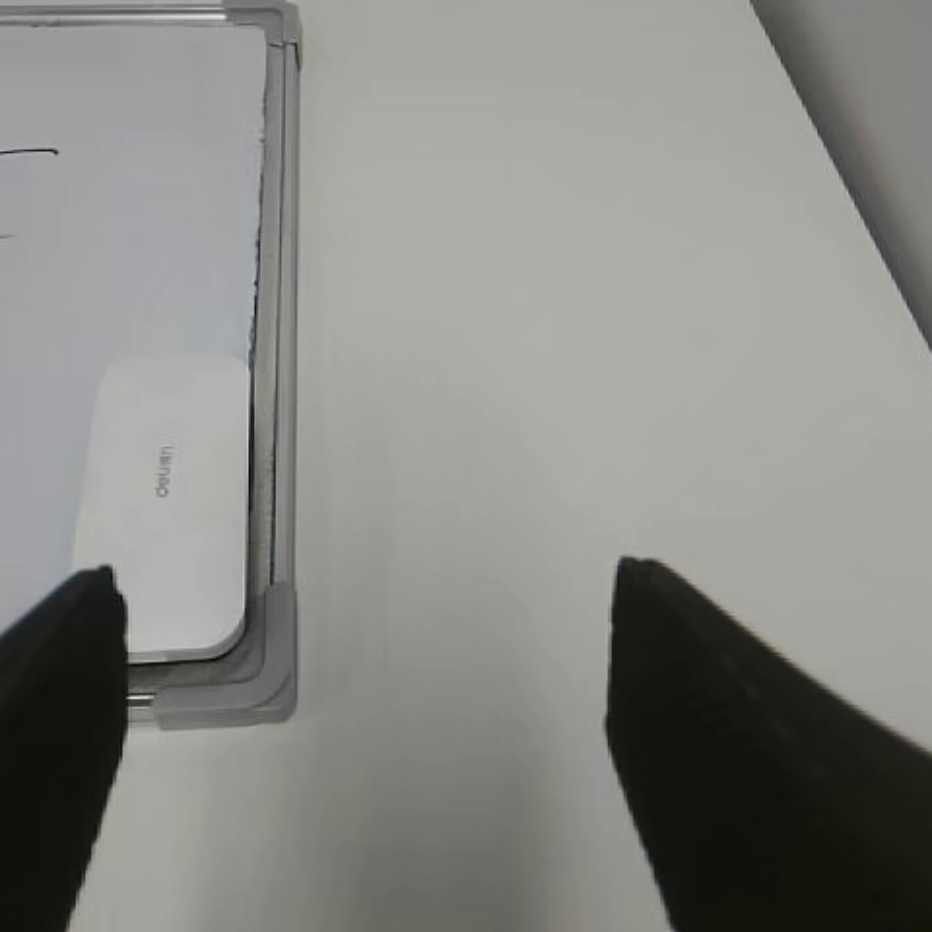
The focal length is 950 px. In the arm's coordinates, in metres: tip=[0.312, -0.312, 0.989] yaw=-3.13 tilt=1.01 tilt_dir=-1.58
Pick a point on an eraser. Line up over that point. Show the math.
Eraser: at (166, 499)
Where the gripper would land: (332, 891)
Offset right in the image ≈ -0.063 m
Offset up in the image ≈ 0.132 m
Image right, in the arm's axes = (cos(yaw), sin(yaw)) = (cos(-3.13), sin(-3.13)) = (-1.000, -0.012)
Image up, in the arm's axes = (-sin(yaw), cos(yaw)) = (0.012, -1.000)
Move = offset right · image right + offset up · image up = -0.063 · (-1.000, -0.012) + 0.132 · (0.012, -1.000) = (0.065, -0.131) m
Goal = tip + move = (0.312, -0.312) + (0.065, -0.131) = (0.377, -0.443) m
Length of the move = √(0.065² + (-0.131)²) = 0.146 m
Lined up already (within 0.02 m)? 0.146 ≥ 0.02, so no
